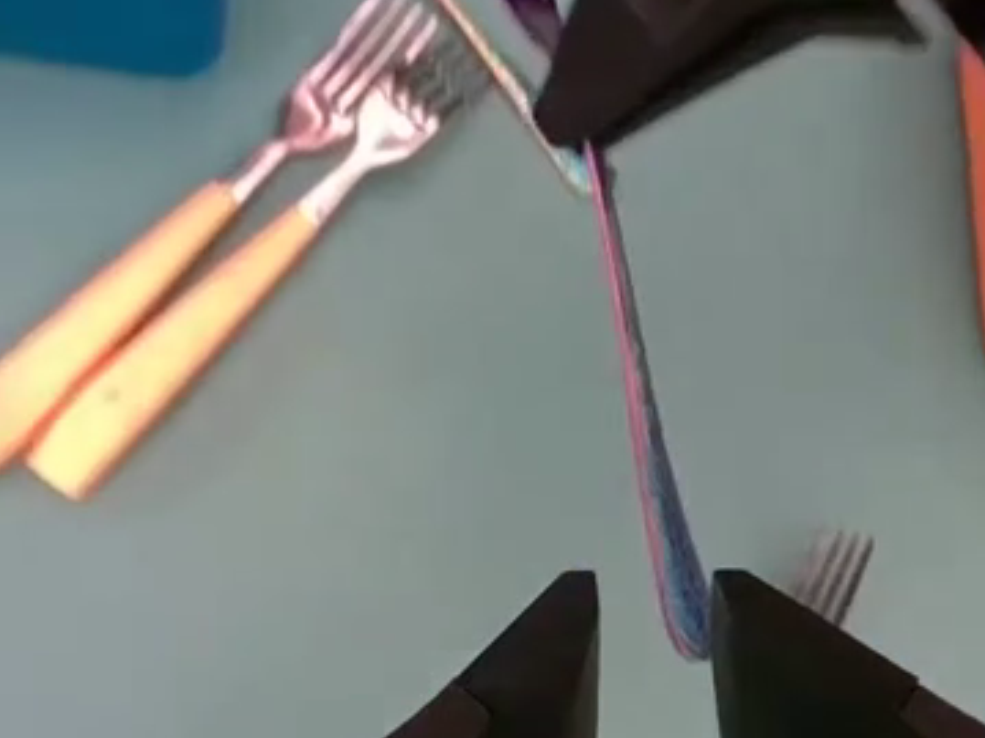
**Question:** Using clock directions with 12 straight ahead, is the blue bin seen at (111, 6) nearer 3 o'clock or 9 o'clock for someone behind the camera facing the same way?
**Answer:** 9 o'clock.

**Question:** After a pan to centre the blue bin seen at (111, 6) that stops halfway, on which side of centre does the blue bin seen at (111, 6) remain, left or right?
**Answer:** Left.

